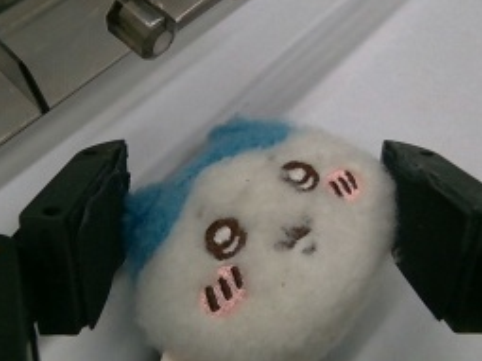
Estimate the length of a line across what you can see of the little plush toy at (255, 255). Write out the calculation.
Real size ~ 5.2 cm
Endpoints: (127, 255), (386, 255)
Size in pixels = 386 - 127 = 259 px
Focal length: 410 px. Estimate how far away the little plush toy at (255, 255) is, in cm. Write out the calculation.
Depth = focal length * real size / size in pixels = 410 * 5.2 / 259 = 8.2 cm
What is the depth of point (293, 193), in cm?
8.0
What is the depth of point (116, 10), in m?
0.08
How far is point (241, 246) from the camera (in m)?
0.07
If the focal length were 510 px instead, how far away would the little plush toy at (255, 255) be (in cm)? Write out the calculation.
Depth = focal length * real size / size in pixels = 510 * 5.2 / 259 = 10.2 cm
